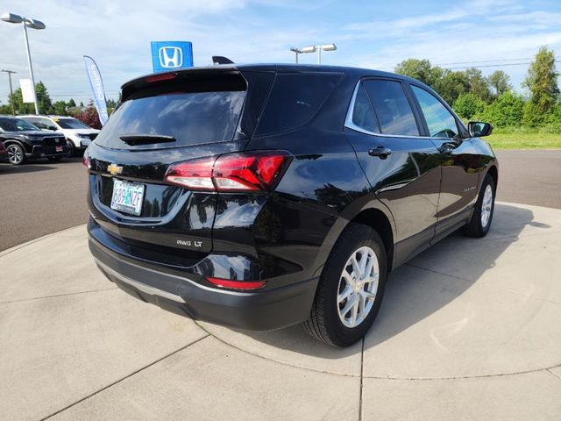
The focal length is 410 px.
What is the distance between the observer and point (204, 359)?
8.37 ft

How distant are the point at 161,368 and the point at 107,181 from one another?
120 centimetres

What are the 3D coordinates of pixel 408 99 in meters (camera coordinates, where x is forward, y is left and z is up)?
(3.43, -1.06, 0.92)

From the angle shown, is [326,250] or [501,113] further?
[501,113]

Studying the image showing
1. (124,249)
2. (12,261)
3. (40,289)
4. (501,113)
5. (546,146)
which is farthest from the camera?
(501,113)

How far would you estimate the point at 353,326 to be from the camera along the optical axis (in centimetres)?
259

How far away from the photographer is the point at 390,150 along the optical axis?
111 inches

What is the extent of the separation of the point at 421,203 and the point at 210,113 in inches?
73.4

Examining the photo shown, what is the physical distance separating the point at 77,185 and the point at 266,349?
8490mm

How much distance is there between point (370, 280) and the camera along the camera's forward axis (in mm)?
2684

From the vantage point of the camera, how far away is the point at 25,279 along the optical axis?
12.7 ft

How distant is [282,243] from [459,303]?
6.16 ft

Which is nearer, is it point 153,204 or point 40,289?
point 153,204

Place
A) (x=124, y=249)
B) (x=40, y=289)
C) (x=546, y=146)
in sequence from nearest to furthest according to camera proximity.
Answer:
1. (x=124, y=249)
2. (x=40, y=289)
3. (x=546, y=146)

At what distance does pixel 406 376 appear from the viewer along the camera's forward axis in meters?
2.34

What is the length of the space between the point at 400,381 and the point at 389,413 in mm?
277

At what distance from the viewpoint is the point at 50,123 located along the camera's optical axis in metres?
16.9

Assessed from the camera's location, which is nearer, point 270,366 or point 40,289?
point 270,366

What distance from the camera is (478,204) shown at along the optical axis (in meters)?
4.64

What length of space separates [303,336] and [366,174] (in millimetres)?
1156

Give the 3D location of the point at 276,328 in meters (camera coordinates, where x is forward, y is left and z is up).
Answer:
(2.17, 0.02, -0.62)

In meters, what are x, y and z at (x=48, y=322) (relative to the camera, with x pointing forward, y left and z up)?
(3.03, 1.70, -0.82)

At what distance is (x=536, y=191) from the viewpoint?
8.21m
